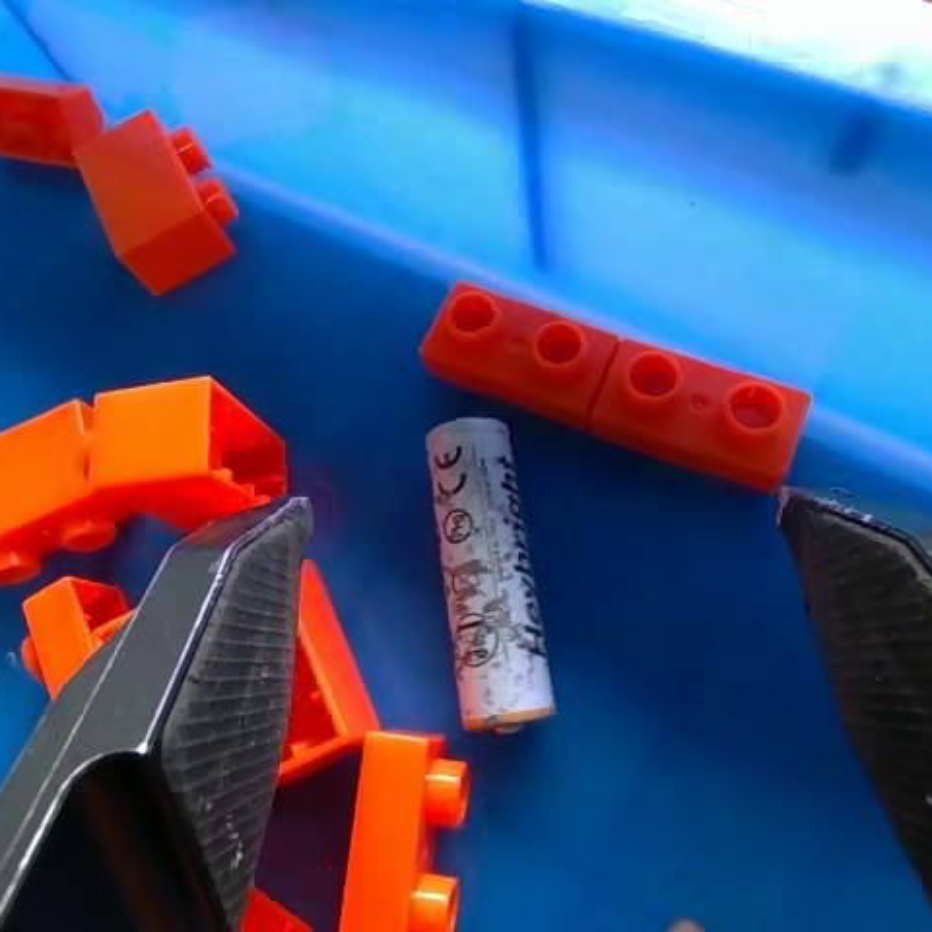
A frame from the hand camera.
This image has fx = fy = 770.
Question: How long is it, the battery near (484, 552)? In cm, please. Reply in plain English.
Answer: I make the battery near (484, 552) about 5.1 centimetres.

